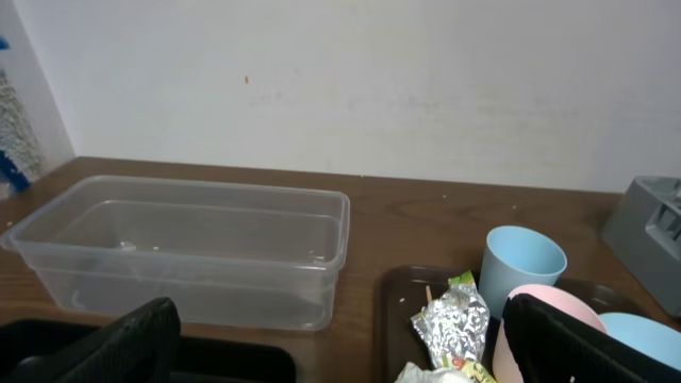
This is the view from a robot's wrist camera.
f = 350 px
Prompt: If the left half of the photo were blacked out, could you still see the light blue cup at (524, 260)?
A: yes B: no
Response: A

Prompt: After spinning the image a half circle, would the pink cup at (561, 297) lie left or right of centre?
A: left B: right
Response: A

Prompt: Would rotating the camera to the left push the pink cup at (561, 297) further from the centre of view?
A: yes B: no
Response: A

